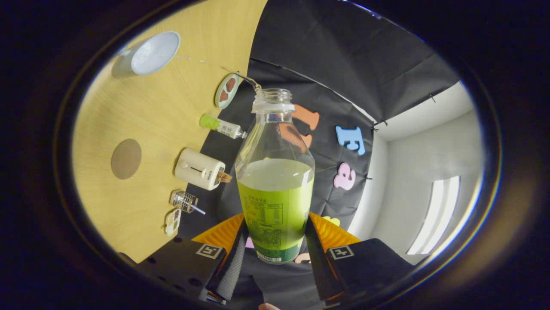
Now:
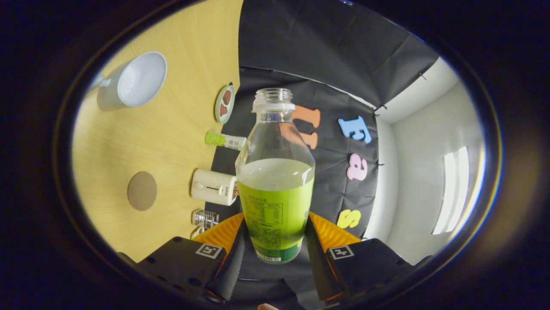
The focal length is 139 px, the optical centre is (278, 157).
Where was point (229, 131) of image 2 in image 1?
[226, 117]
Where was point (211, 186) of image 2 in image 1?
[196, 167]
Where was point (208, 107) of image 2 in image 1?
[210, 91]
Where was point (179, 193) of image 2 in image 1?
[163, 169]
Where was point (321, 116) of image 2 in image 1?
[320, 120]
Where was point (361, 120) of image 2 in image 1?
[359, 131]
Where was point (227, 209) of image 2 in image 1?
[207, 193]
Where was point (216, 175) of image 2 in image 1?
[202, 157]
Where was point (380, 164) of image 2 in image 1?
[369, 178]
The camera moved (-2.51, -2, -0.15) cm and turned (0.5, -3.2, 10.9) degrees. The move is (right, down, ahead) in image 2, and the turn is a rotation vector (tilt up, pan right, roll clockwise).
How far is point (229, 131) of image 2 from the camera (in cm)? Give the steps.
Match in image 1: (226, 117)
Lens distortion: too large to triangulate
Estimated depth ≈ 77.8 cm
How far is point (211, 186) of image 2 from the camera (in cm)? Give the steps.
Match in image 1: (196, 167)
Lens distortion: too large to triangulate
Estimated depth ≈ 49.7 cm
